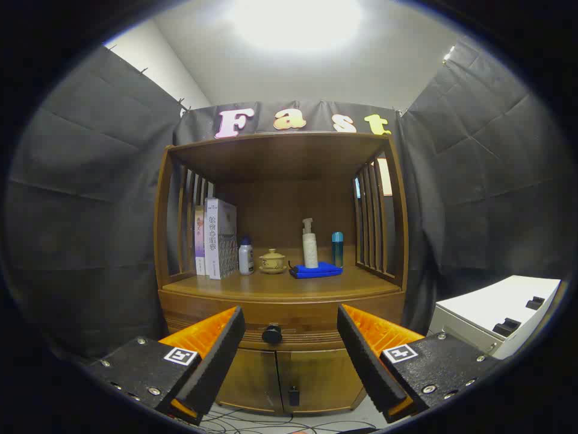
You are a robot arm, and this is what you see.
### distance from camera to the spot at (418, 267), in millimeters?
1006 millimeters.

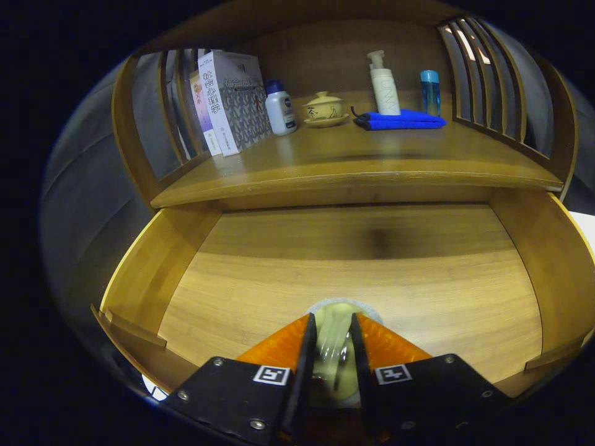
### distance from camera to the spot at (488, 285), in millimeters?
134 millimeters.

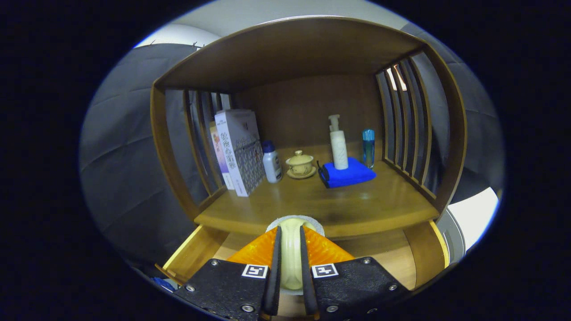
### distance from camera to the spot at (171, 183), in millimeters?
231 millimeters.

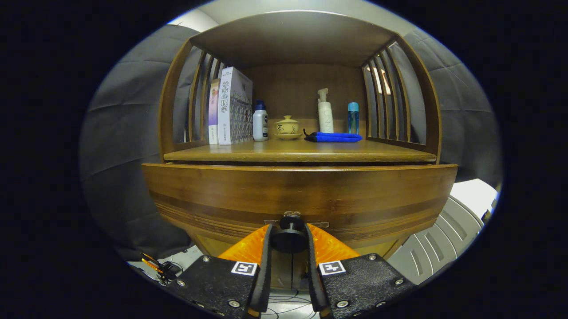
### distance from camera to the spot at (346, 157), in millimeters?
187 millimeters.

